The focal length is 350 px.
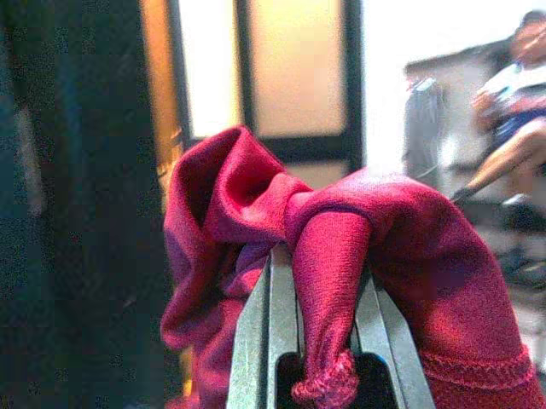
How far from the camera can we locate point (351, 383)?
0.201ft

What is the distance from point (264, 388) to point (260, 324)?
0.48 inches

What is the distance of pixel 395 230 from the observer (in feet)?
0.27

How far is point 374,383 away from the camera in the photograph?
6.4 cm

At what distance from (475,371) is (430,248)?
0.03 meters

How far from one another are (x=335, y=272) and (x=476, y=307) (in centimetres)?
4.2

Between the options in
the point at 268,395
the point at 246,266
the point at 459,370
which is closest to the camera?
the point at 268,395

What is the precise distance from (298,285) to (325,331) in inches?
0.47

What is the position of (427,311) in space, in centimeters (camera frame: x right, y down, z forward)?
(3.9, 2.9, 8.7)

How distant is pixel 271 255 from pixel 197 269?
4.0 cm

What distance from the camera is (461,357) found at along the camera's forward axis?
83mm

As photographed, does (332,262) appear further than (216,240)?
No

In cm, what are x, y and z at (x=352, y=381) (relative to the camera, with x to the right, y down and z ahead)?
(1.4, 3.3, 6.2)

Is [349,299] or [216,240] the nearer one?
[349,299]

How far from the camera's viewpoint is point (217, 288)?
0.12 m

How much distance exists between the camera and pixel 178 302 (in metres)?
0.12

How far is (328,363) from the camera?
0.207ft

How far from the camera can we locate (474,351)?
8.3cm

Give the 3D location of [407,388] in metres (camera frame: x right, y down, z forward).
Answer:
(0.024, 0.034, 0.061)

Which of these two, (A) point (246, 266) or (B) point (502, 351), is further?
(A) point (246, 266)

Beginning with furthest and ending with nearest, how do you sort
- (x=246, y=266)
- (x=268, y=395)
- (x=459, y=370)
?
1. (x=246, y=266)
2. (x=459, y=370)
3. (x=268, y=395)

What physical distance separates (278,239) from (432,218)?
0.04 m

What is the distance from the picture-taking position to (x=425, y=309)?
87mm
